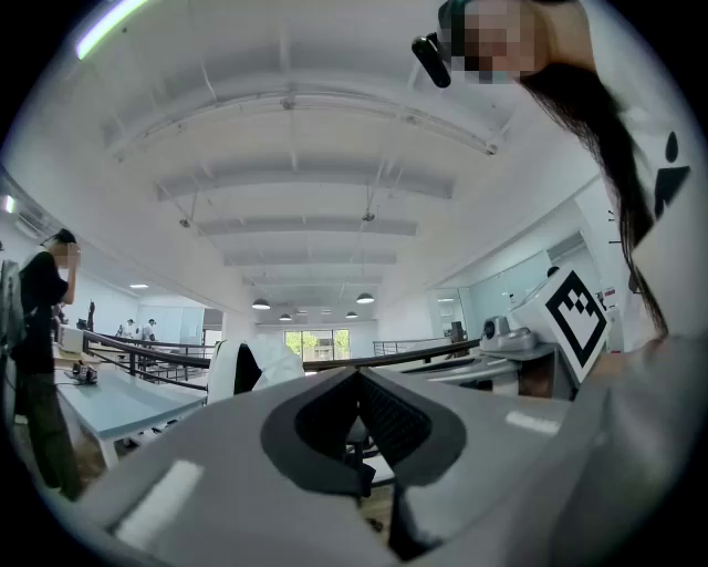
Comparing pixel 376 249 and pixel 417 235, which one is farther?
pixel 376 249

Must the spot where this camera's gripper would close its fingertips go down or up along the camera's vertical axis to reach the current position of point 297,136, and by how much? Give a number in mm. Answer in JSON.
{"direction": "up", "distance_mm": 2040}

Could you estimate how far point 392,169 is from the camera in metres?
2.362

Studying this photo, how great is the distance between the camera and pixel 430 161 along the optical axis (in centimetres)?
216.4

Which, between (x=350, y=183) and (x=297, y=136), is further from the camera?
(x=350, y=183)

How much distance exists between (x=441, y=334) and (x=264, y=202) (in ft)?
16.663

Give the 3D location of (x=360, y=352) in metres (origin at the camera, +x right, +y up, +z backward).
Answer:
(0.152, -2.731, -6.474)

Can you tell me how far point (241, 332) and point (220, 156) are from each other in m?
6.167

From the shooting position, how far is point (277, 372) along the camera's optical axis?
14.81 inches

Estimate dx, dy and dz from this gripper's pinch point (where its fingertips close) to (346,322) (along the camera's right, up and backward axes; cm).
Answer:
(-39.8, -149.1, -662.9)

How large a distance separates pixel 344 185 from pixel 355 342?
564.2cm

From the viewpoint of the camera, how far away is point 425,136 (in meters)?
1.771

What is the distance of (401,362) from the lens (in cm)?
117.9

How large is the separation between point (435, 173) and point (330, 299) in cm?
575.8

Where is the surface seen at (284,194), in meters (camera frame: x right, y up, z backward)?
(-1.317, 1.678, -2.725)

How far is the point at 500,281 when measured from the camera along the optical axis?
11.967ft

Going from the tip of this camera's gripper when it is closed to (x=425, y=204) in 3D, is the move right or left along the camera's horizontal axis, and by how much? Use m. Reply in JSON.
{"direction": "right", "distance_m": 1.426}

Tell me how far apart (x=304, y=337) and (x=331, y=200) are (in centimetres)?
520.4

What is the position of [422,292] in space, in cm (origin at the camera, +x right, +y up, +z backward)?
(179.0, -21.0, -437.4)

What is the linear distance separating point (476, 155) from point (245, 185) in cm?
377.1

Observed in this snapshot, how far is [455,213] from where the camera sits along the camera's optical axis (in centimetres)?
286.4

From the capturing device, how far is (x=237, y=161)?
6.092 ft

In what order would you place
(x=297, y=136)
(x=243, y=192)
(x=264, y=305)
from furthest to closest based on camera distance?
(x=264, y=305) → (x=243, y=192) → (x=297, y=136)

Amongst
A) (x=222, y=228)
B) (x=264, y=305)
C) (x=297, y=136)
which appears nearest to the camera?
(x=297, y=136)

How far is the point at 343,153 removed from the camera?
2.072 meters

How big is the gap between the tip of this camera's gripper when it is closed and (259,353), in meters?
0.408

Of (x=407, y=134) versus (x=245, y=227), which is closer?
(x=407, y=134)
